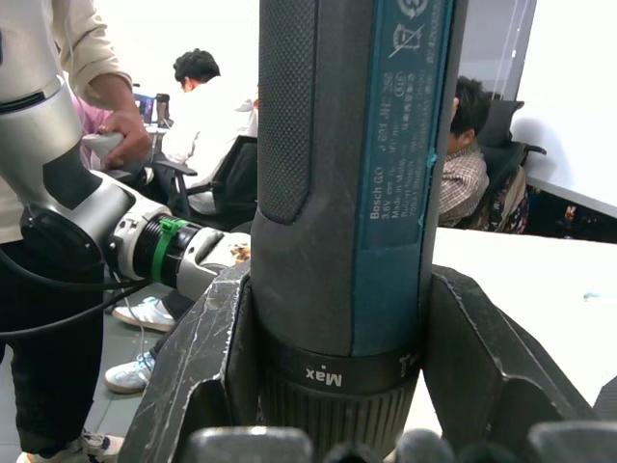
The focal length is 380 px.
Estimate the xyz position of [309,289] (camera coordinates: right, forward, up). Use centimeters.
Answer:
(0.0, 6.9, -1.1)

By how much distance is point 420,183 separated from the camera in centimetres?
6.5

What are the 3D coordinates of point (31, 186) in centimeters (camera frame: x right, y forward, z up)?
(-19.9, 26.4, 3.0)

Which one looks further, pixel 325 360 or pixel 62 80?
pixel 62 80

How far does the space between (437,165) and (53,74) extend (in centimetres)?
28.4

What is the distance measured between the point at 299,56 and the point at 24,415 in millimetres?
1086

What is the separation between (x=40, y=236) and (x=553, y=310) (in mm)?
529

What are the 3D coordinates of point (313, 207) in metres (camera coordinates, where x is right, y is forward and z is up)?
(0.000, 0.065, 0.004)

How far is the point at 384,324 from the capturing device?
0.236 feet

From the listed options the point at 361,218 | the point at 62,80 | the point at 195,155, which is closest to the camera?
the point at 361,218

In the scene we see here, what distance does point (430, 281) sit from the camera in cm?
7.8

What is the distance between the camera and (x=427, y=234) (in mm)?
70

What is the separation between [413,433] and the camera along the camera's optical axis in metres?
0.05

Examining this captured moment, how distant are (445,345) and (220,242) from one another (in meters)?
0.23

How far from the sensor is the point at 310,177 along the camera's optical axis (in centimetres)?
6.4

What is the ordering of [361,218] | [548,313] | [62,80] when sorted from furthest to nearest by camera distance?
[548,313] → [62,80] → [361,218]

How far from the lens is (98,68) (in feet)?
2.09

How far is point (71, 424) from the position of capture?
2.836 feet

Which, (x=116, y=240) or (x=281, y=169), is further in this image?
(x=116, y=240)

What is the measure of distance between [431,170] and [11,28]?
0.902 ft

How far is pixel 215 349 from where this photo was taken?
0.200ft

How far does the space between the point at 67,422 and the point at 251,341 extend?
1042 mm

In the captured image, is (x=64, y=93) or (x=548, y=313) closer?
(x=64, y=93)
